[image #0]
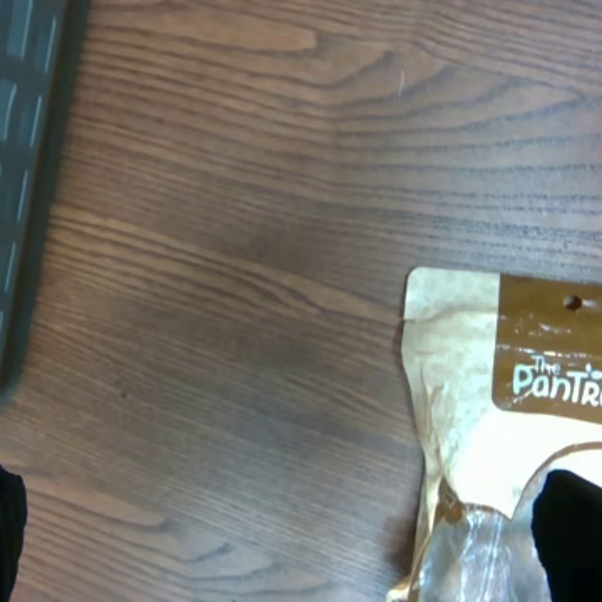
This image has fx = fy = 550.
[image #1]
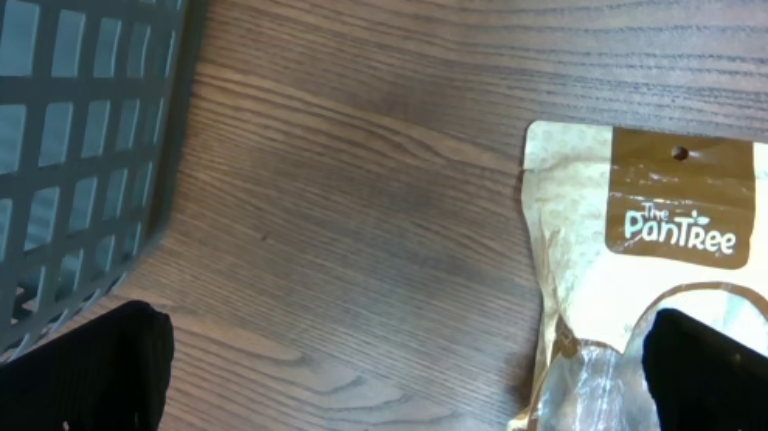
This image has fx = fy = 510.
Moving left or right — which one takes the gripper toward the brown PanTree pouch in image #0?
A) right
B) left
A
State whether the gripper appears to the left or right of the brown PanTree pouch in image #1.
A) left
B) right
A
